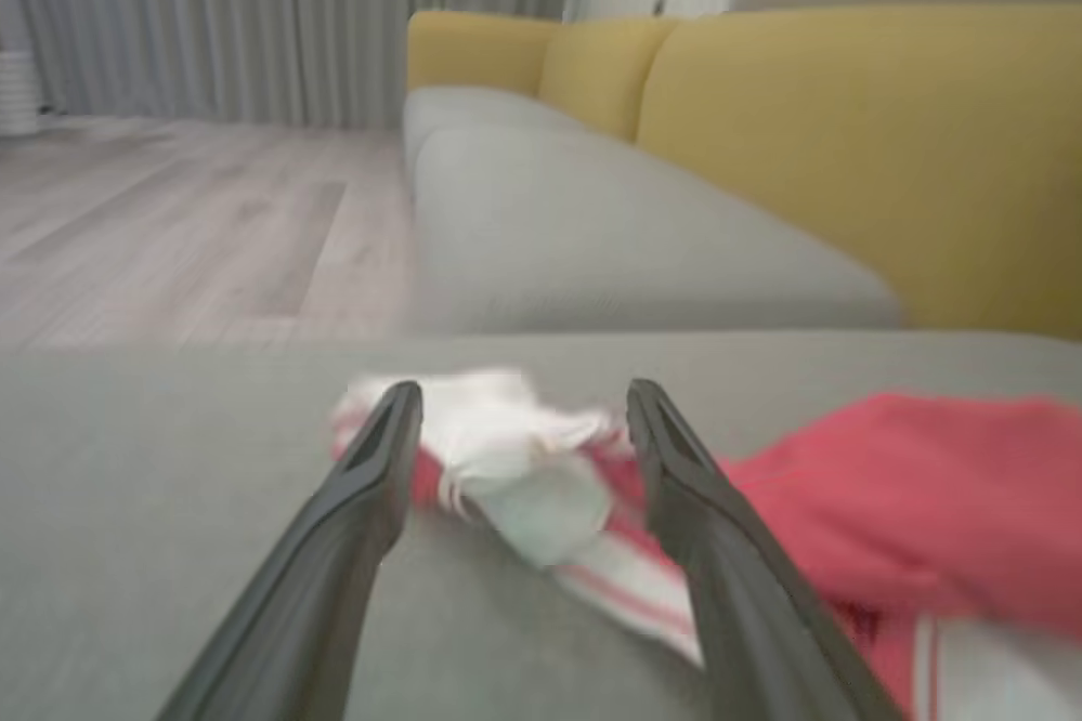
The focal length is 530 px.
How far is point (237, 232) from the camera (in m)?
1.531
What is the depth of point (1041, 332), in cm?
59.6
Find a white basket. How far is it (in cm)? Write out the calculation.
Position in the image: (8, 83)
Edges: (2, 51), (15, 136)
Size in pixels = √((15 − 2)² + (136 − 51)²) = 86 px
Physical size ≈ 34.9 cm
Distance = focal length × physical size / size in pixels = 530 × 34.9 / 86 = 215.1 cm
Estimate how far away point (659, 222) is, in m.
0.675
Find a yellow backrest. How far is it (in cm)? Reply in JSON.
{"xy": [970, 138], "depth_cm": 60.2}
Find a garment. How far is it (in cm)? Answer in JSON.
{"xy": [994, 533], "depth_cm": 15.8}
